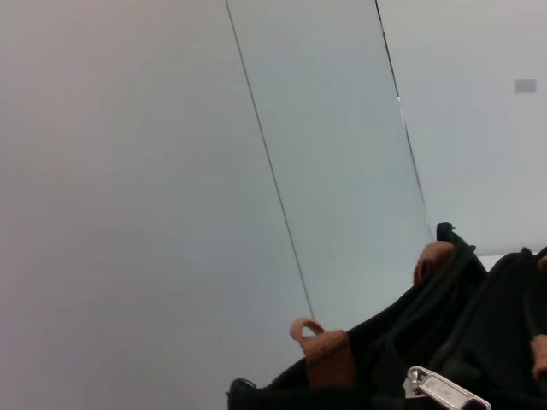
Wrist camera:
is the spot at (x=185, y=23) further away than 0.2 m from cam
yes
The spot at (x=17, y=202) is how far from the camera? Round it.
0.42 m
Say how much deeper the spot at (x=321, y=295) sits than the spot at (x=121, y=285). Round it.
0.24 m
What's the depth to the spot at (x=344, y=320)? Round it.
0.75 m
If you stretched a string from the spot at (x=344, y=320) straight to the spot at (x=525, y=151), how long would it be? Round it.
0.41 m
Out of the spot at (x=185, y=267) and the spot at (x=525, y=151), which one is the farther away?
the spot at (x=525, y=151)
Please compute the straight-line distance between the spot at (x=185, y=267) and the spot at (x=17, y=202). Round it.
0.18 m
